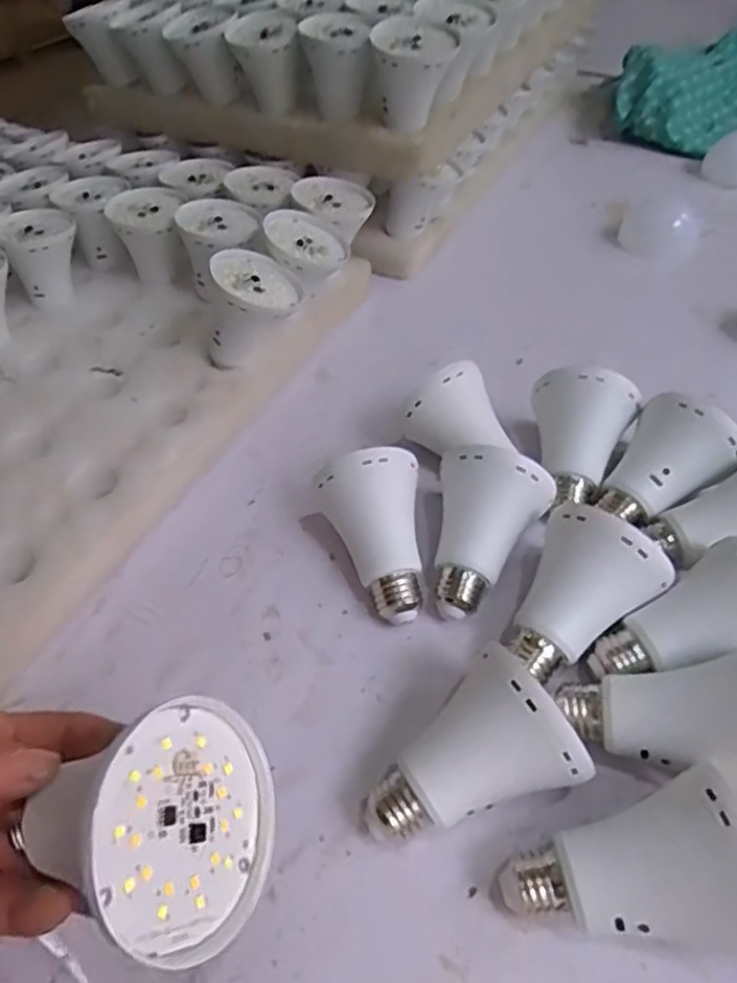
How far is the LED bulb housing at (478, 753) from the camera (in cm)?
28.0
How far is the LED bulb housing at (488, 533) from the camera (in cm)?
36.5
